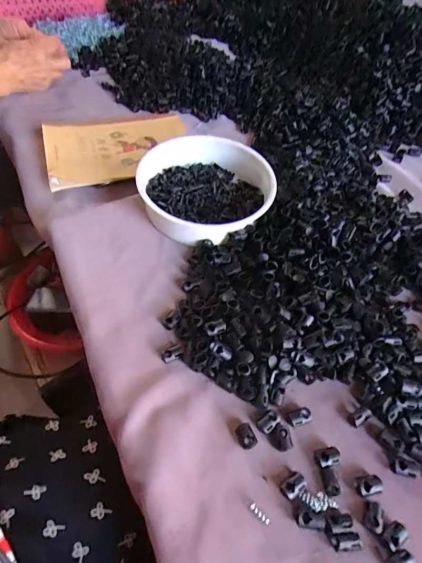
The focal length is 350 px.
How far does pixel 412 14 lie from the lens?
1.890 ft

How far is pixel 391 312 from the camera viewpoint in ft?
1.193

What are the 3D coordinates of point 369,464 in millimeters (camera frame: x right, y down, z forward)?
(132, 153, 289)

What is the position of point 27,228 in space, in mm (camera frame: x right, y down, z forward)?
(-389, -112, 735)

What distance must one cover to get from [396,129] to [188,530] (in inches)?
23.72

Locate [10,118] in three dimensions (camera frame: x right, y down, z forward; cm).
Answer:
(-32.1, -26.1, 55.4)

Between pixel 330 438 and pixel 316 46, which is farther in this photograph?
pixel 316 46

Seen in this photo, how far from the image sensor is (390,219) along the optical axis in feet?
1.332

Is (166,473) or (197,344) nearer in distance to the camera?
(166,473)

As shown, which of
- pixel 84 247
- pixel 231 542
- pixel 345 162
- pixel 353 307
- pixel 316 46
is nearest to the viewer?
pixel 231 542

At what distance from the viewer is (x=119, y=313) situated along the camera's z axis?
35.5cm

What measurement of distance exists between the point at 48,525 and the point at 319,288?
1.114 feet

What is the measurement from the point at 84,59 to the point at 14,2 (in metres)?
0.270

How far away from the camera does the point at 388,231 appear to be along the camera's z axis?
1.304ft

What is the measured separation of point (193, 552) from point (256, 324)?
18.1cm

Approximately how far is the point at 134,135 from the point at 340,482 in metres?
0.501

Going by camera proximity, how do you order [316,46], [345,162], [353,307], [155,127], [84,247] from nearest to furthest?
[353,307], [84,247], [345,162], [155,127], [316,46]

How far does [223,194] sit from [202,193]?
0.026m

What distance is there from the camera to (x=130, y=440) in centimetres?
28.6

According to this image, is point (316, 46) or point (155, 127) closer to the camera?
point (155, 127)

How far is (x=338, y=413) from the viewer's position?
31.0 centimetres

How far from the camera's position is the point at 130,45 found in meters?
0.626

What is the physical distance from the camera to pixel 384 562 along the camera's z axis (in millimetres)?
252
